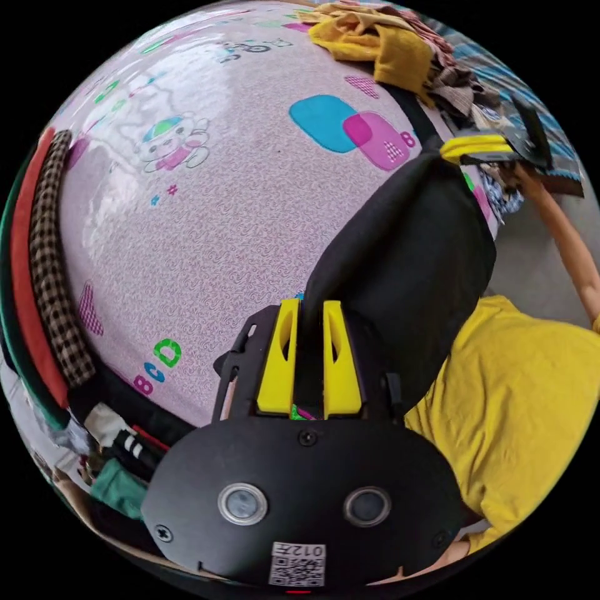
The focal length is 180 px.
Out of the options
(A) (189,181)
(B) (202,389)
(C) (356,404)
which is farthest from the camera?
(B) (202,389)

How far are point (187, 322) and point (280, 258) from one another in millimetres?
147

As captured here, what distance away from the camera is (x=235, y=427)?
0.05m

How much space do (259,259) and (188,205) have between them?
0.12 metres

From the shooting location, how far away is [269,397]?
0.211ft

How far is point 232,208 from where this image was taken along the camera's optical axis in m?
0.18

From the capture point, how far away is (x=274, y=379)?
0.233ft

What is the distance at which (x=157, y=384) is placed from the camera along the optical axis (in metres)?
0.20

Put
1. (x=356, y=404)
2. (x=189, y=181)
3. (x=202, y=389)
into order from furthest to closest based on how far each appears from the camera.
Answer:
1. (x=202, y=389)
2. (x=189, y=181)
3. (x=356, y=404)

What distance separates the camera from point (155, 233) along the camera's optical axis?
0.16 m

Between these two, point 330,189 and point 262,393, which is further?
point 330,189

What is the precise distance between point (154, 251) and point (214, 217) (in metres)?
0.09

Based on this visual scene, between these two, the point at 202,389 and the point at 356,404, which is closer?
the point at 356,404

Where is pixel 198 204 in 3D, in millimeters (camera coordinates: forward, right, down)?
(170, -126, -122)

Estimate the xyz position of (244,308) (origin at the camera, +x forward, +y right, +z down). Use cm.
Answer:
(21.6, -7.3, 0.4)

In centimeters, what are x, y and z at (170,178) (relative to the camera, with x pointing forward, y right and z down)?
(14.9, -16.9, -16.2)

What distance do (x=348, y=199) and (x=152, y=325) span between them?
0.32 metres

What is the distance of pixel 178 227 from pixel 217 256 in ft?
0.21

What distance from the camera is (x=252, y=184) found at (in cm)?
18.1

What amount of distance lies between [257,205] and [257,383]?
20.0cm

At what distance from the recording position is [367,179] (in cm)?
21.5

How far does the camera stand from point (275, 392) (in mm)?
66

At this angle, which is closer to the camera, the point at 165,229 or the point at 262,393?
the point at 262,393
